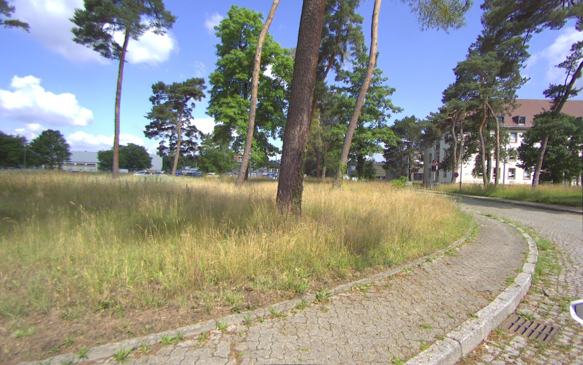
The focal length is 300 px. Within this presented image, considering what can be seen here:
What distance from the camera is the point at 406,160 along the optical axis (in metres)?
71.9

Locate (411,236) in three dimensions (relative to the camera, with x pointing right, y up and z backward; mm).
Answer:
(2398, -1020, -6096)

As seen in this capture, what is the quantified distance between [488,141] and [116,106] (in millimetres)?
44533

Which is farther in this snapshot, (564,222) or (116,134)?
(116,134)

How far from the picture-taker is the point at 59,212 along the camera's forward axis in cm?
636

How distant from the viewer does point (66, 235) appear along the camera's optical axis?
4.45 m

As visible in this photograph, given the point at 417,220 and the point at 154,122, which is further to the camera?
the point at 154,122

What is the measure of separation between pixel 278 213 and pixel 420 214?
317 centimetres

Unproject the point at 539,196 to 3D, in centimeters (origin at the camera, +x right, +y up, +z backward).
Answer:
(1711, -77, -2080)

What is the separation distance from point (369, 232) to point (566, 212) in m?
14.5

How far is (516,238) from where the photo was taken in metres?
7.44

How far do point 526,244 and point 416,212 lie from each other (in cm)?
244

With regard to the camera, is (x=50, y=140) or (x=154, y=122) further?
(x=50, y=140)

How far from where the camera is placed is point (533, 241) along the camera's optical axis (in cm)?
728

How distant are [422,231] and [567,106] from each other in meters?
82.9

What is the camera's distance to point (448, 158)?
1590 inches

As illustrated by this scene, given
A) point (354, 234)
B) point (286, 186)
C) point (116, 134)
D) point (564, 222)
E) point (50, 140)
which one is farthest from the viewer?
point (50, 140)

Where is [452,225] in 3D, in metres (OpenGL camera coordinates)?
(4.13, -1.01, -7.79)

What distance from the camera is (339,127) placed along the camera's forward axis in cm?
2858

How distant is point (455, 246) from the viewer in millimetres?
6262

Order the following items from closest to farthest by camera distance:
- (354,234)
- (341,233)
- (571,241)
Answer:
1. (354,234)
2. (341,233)
3. (571,241)

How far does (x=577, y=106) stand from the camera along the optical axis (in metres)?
64.8

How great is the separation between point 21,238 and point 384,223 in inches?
235
